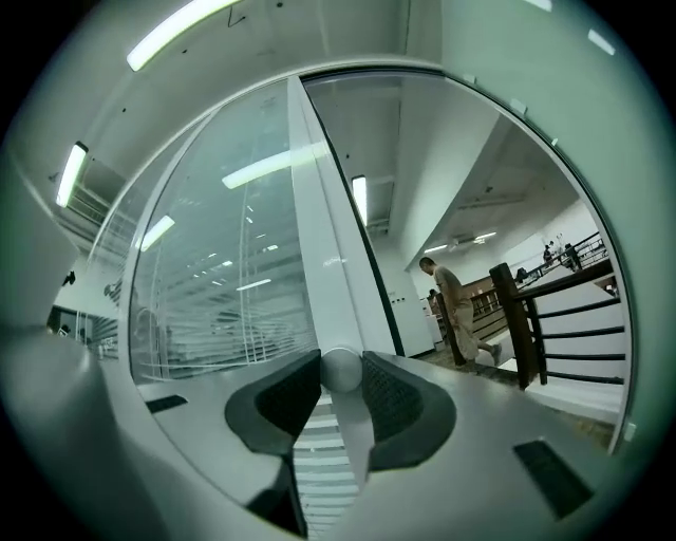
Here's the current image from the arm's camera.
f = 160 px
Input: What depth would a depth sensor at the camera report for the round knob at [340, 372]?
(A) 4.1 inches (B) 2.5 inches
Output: (A)
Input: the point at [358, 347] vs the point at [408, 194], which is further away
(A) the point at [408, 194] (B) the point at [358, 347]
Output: (A)
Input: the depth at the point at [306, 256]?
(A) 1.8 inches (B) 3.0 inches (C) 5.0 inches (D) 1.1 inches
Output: (C)
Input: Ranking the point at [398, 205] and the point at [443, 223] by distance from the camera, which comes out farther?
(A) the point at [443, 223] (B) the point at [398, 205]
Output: (B)
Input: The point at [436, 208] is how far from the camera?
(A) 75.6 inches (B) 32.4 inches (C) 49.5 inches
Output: (A)
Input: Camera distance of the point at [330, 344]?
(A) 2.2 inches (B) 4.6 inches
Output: (B)
